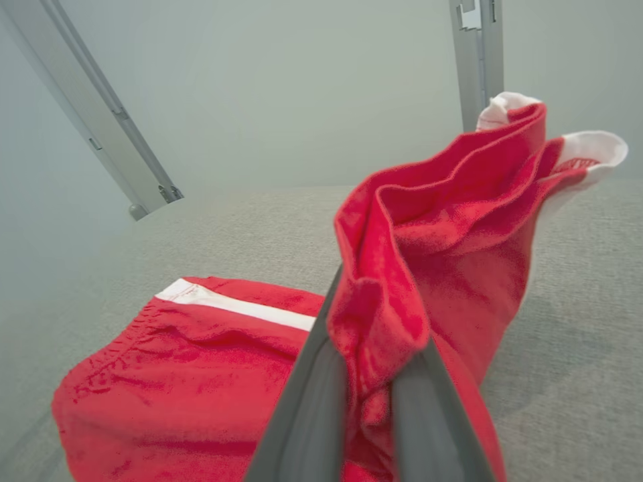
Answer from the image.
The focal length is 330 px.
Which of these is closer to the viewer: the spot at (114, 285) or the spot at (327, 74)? spot at (114, 285)
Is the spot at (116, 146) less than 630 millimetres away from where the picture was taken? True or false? false
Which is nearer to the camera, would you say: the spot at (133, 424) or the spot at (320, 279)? spot at (133, 424)
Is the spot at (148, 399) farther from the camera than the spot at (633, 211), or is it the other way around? spot at (633, 211)
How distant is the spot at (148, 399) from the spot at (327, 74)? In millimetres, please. 639
